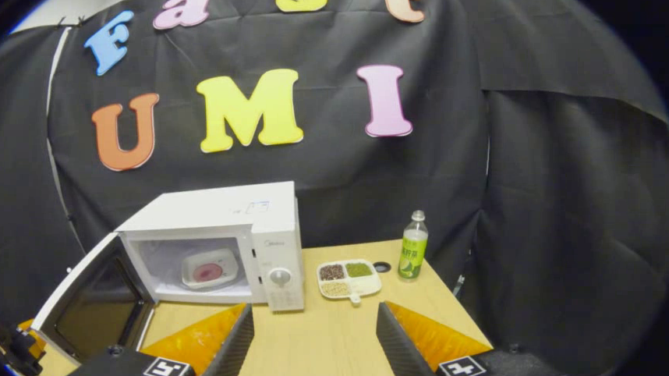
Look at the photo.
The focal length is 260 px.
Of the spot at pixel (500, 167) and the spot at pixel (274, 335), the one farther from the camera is the spot at pixel (500, 167).
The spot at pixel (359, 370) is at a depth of 34 cm.
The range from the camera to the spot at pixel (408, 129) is 88 cm.
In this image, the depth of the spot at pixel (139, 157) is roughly 71 cm.
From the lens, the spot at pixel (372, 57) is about 81 cm away.
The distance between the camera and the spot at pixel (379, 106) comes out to 85 cm.
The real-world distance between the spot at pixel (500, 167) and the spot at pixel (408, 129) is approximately 43 cm.
